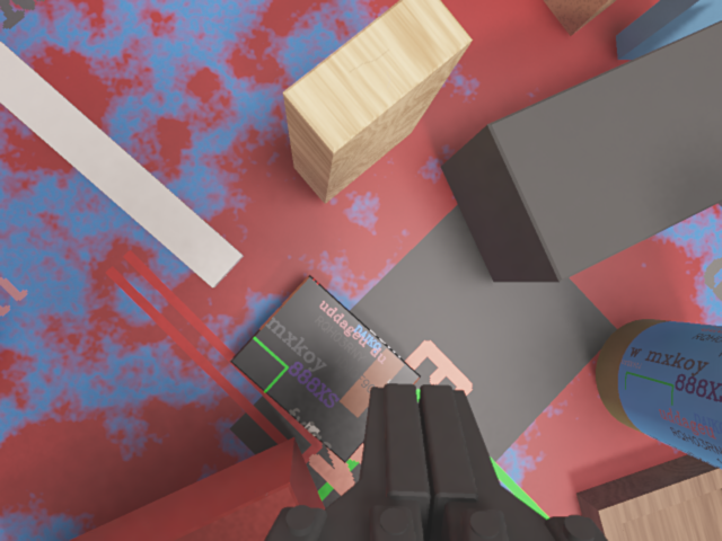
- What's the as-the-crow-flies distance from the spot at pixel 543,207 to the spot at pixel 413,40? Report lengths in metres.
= 0.064
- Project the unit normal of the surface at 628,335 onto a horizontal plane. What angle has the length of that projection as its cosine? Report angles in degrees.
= 0
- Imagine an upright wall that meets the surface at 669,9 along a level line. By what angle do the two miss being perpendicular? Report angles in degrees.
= 90
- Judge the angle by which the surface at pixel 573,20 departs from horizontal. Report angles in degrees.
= 90
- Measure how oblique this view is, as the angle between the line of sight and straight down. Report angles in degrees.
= 6
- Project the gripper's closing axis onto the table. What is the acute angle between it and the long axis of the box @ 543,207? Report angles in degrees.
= 27
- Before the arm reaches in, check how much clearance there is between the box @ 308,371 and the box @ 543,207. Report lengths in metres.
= 0.050
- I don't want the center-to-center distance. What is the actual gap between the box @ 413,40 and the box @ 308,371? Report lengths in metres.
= 0.030
